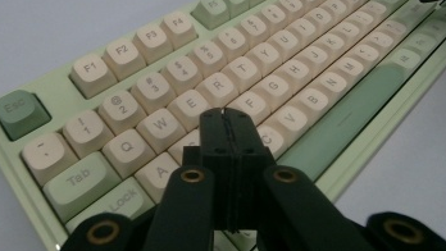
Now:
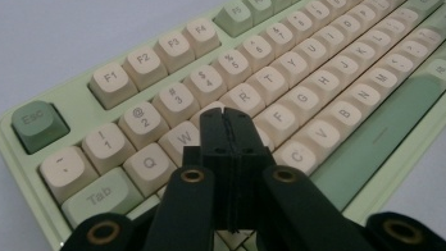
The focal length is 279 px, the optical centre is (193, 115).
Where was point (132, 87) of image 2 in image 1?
[111, 77]
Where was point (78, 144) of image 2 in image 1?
[59, 130]
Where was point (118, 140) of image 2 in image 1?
[97, 126]
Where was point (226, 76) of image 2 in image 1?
[201, 65]
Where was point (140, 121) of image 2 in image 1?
[118, 108]
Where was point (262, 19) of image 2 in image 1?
[238, 13]
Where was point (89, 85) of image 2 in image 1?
[70, 75]
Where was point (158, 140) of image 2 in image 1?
[136, 126]
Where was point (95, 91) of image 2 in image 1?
[75, 81]
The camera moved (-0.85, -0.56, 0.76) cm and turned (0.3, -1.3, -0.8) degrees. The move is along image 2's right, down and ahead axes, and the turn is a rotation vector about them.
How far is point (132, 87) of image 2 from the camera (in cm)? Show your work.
Same point in image 1: (111, 77)
Lens distortion: small
Without the rotation = (111, 77) rotated by (-0.3, 1.3, 0.8) degrees = (118, 78)
Parallax in x = 118 - 132 = -14 px
Pixels from centre = 118 - 193 = -75 px
Depth = (focal length * move right - pixels from centre * move ahead) / parallax = (279 * (-0.85) - (-75) * 0.76) / (-14) = (-237.15 - (-57)) / (-14) = -180.15 / (-14) = 12.9 cm
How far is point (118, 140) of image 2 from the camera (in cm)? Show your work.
Same point in image 1: (97, 126)
Lens distortion: small
Without the rotation = (97, 126) rotated by (-0.3, 1.3, 0.8) degrees = (104, 126)
Parallax in x = 104 - 118 = -14 px
Pixels from centre = 104 - 193 = -89 px
Depth = (focal length * move right - pixels from centre * move ahead) / parallax = (279 * (-0.85) - (-89) * 0.76) / (-14) = (-237.15 - (-67.64)) / (-14) = -169.51 / (-14) = 12.1 cm
